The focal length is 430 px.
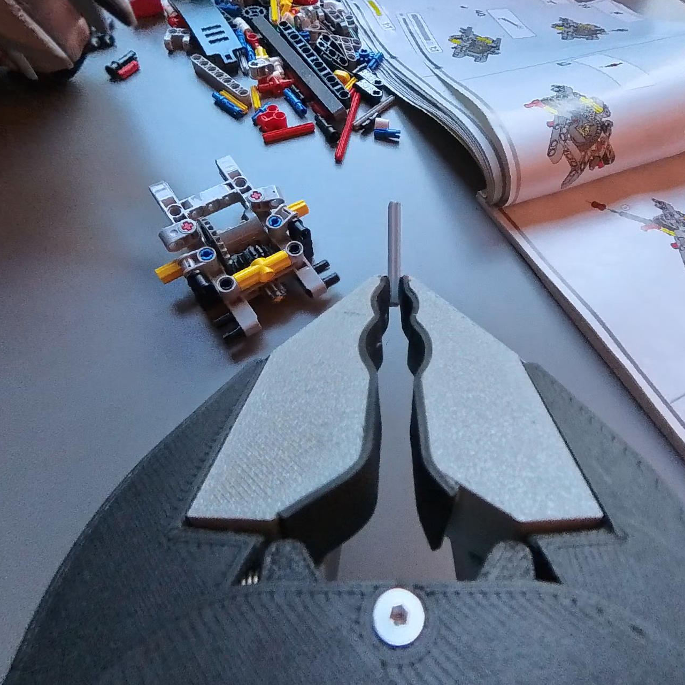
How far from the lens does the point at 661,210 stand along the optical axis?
21.1cm

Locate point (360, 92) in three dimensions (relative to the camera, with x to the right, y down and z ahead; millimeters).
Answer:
(14, -162, 270)

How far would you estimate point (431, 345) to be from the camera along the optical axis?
99mm

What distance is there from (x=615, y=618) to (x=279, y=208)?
0.184 meters

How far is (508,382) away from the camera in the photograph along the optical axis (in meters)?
0.087

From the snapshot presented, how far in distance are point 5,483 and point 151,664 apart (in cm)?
15.6

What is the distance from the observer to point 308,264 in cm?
19.6

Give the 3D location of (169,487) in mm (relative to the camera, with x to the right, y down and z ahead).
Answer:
(-26, 23, 74)

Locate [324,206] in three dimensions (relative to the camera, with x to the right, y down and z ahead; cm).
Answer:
(-0.7, -7.3, 23.0)

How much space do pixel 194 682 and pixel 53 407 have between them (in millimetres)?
166

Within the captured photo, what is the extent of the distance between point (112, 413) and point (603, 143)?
25.4cm

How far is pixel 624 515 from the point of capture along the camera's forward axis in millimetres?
61

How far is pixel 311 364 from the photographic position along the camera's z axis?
97 millimetres

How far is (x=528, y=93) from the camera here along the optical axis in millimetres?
211

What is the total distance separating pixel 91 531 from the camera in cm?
6.9

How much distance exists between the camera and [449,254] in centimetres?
21.2
